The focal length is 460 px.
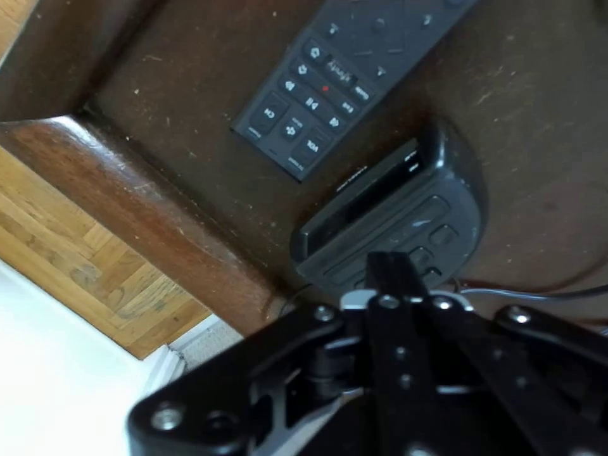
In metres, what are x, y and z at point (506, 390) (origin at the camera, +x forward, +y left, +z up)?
(0.087, -0.038, -0.030)

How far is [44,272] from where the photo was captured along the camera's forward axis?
4.356 ft

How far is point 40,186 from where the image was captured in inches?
45.57

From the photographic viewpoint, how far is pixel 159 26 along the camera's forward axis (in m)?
0.21

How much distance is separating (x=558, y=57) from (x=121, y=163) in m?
0.22

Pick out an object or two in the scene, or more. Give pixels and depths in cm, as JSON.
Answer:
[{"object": "grey remote", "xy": [330, 83], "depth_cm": 19.9}]

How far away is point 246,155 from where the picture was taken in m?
0.25

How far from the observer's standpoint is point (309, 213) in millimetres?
260

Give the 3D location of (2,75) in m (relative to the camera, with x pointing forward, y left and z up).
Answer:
(0.210, 0.137, 0.069)

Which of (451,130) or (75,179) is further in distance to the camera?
(75,179)

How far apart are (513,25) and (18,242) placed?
1400 millimetres

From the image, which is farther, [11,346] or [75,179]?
[11,346]

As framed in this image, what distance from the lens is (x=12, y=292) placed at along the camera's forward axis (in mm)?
1303

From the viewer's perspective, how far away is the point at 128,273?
128.7 cm

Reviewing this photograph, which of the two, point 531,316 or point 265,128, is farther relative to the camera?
point 265,128

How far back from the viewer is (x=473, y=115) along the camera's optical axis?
0.22 m

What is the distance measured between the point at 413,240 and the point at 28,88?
0.632ft

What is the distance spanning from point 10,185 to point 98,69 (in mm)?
1141
